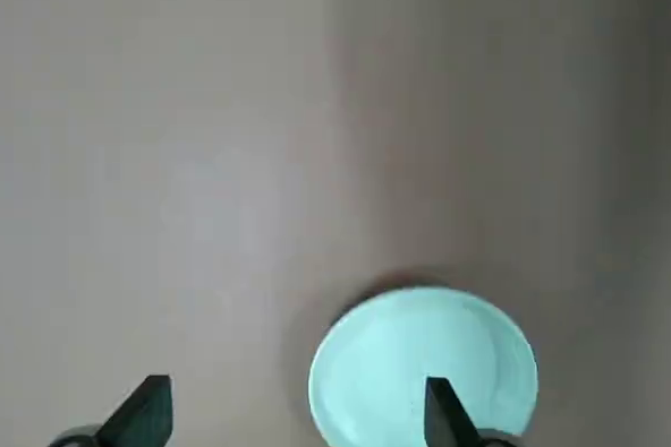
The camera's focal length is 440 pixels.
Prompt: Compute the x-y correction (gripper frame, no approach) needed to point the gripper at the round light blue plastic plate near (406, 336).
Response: Right 7.6 centimeters, down 6.0 centimeters

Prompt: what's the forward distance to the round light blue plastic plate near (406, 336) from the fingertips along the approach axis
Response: About 22.1 centimeters

